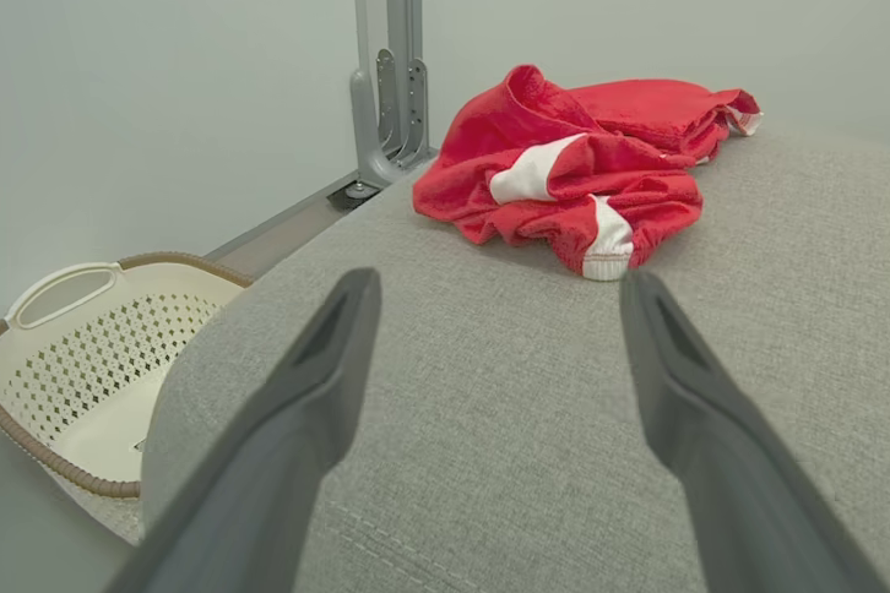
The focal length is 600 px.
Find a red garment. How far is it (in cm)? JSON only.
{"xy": [538, 175], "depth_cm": 29.6}
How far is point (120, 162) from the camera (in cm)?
65.9
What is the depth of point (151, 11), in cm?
63.2
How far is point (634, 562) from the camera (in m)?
0.21
